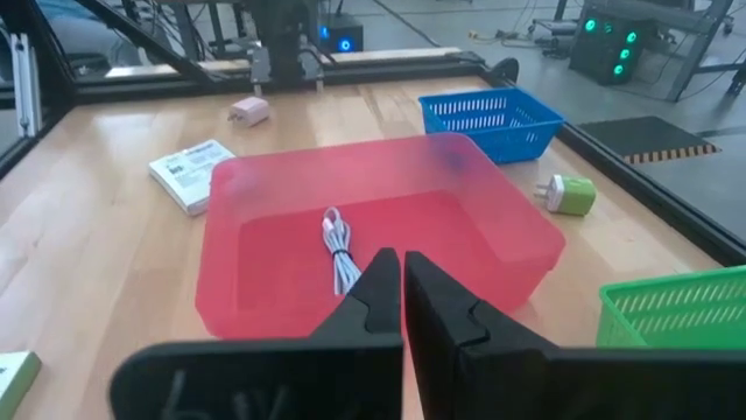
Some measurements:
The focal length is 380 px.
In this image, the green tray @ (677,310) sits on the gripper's right.
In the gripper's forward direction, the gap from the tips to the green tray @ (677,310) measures 13.2 cm.
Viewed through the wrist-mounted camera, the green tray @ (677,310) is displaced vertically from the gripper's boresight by 10.9 cm down.
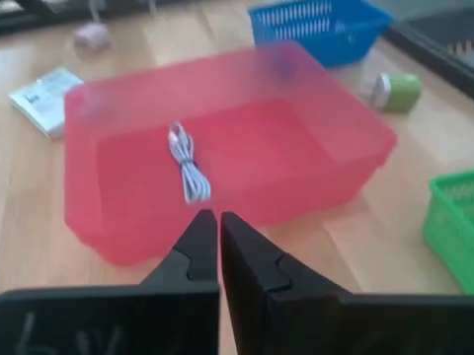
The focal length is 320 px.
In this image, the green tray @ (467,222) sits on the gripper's right.
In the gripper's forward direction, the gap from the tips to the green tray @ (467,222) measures 8.7 cm.
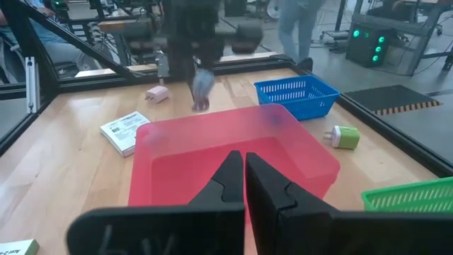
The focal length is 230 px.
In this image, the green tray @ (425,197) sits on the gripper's right.
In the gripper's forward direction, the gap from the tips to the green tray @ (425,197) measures 13.4 cm.
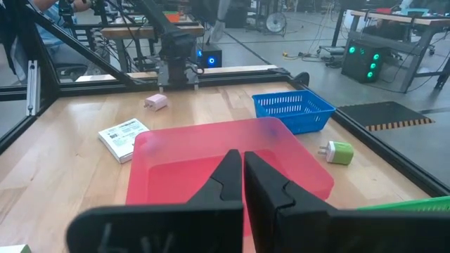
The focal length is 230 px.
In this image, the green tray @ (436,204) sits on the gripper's right.
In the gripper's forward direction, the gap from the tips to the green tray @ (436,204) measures 13.4 cm.
